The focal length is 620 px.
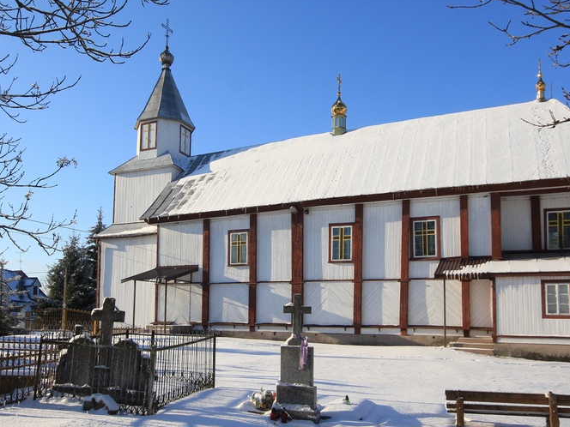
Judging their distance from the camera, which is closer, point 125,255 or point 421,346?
point 421,346

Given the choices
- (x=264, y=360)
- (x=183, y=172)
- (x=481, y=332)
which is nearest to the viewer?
(x=264, y=360)

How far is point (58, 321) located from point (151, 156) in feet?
35.0

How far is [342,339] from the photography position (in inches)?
1002

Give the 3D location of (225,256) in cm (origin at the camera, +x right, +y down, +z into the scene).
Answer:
(-275, 198, 2867)

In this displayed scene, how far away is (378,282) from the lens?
25.1 meters

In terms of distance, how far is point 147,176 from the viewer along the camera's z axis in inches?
1393

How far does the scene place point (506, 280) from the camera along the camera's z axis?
21.2 metres

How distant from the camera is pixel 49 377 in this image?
43.8 ft

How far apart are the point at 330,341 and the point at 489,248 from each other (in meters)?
7.36

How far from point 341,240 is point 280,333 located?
16.0ft

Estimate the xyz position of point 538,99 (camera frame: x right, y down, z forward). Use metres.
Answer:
(11.11, -5.00, 27.58)

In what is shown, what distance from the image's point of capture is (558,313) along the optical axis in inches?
807

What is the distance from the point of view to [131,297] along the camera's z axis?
32300mm

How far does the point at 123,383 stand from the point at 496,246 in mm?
15298

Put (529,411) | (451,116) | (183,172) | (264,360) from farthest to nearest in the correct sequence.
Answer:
(183,172) → (451,116) → (264,360) → (529,411)

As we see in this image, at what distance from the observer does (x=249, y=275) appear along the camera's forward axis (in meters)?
27.7

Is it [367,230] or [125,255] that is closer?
[367,230]

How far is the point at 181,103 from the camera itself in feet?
122

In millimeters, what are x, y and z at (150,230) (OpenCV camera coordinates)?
(-7062, 871, 32590)

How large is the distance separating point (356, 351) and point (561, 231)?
333 inches

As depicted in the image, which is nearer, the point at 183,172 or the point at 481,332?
the point at 481,332

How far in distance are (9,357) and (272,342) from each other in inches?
590
